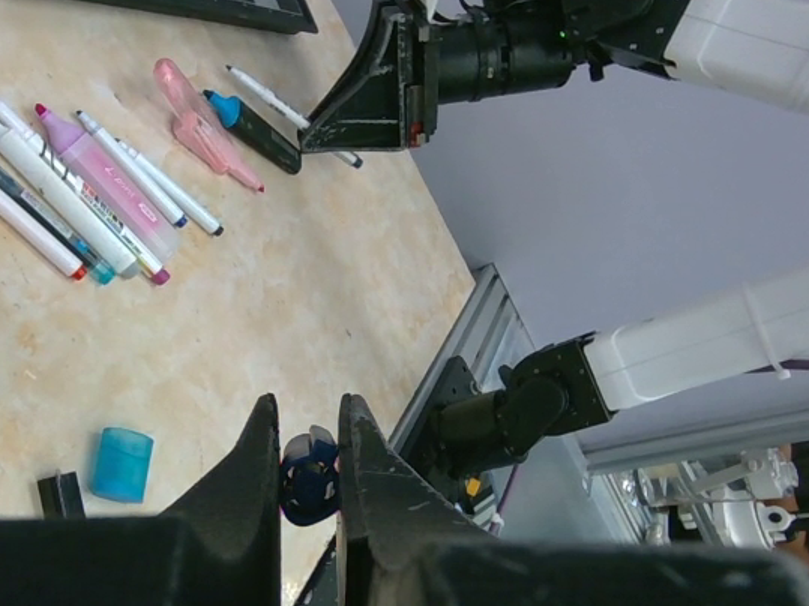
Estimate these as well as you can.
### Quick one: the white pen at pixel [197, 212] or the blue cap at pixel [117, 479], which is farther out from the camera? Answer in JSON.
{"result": "white pen"}

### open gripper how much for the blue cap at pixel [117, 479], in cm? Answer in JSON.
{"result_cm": 2.4}

